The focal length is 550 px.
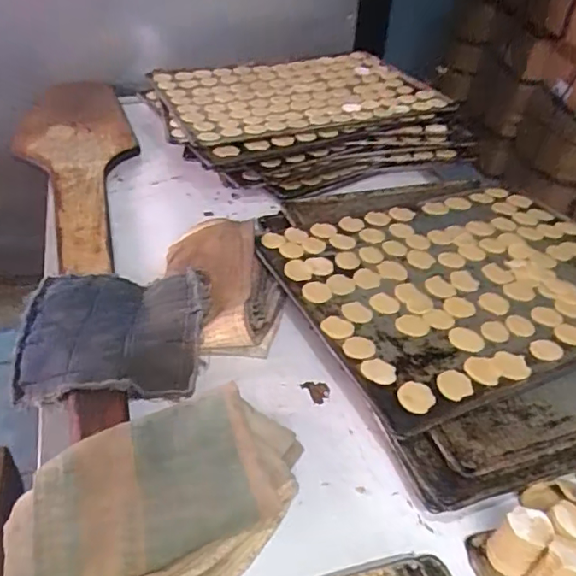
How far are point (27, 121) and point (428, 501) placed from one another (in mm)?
1010

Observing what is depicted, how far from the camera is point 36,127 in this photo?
1047mm

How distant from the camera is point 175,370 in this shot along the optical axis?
0.52 m

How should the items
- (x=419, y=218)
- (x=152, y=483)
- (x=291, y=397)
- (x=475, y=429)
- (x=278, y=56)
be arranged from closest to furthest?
1. (x=152, y=483)
2. (x=475, y=429)
3. (x=291, y=397)
4. (x=419, y=218)
5. (x=278, y=56)

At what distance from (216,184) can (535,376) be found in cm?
54.0

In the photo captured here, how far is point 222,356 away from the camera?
57.0 cm

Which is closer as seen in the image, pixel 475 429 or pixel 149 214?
pixel 475 429

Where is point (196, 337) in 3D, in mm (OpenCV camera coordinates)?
(-92, 49, 553)

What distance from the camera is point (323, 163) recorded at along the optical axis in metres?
0.86

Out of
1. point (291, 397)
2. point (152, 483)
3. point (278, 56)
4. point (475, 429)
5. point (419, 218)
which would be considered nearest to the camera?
point (152, 483)

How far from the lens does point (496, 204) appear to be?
0.79m

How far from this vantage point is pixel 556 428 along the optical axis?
483 mm

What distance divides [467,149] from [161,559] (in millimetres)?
798

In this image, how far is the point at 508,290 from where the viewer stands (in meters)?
0.62

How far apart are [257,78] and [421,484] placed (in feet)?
2.76

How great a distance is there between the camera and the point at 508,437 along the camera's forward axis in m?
0.47

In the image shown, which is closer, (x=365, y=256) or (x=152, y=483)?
(x=152, y=483)

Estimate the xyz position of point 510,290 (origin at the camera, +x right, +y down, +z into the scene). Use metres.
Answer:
(0.252, 0.002, 0.624)

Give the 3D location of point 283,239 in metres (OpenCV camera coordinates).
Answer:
(-0.006, -0.060, 0.681)

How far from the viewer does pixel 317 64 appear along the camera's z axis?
1.09 m

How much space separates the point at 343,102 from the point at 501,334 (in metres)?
0.56

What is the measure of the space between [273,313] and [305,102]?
1.628ft

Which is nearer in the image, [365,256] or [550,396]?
[550,396]
